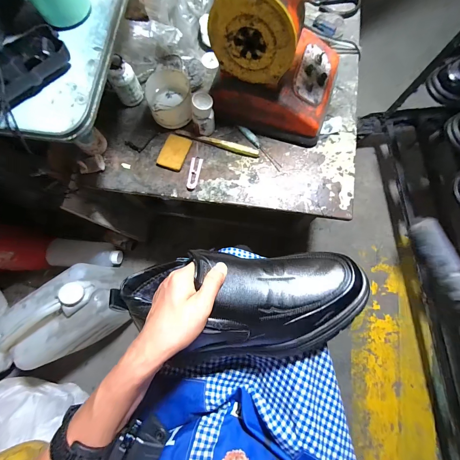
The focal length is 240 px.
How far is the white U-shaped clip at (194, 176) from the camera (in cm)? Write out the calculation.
Edges: (197, 157), (190, 191)
Real size across the line of sight ~ 6.9 cm
Apparent size = sqrt((197 - 190)**2 + (191 - 157)**2) = 35 px
Distance = focal length * real size / apparent size = 240 * 6.9 / 35 = 47.3 cm
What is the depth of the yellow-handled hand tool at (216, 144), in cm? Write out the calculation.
Edges: (176, 130), (259, 155)
Real size across the line of sight ~ 17.8 cm
Apparent size = sqrt((259 - 176)**2 + (155 - 130)**2) = 87 px
Distance = focal length * real size / apparent size = 240 * 17.8 / 87 = 49.1 cm
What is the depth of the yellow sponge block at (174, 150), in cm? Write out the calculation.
Edges: (181, 136), (166, 169)
Real size across the line of sight ~ 7.2 cm
Apparent size = sqrt((181 - 166)**2 + (169 - 136)**2) = 36 px
Distance = focal length * real size / apparent size = 240 * 7.2 / 36 = 48.0 cm
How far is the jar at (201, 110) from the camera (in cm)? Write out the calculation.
Edges: (201, 90), (205, 136)
Real size across the line of sight ~ 8.9 cm
Apparent size = sqrt((205 - 201)**2 + (136 - 90)**2) = 46 px
Distance = focal length * real size / apparent size = 240 * 8.9 / 46 = 46.4 cm
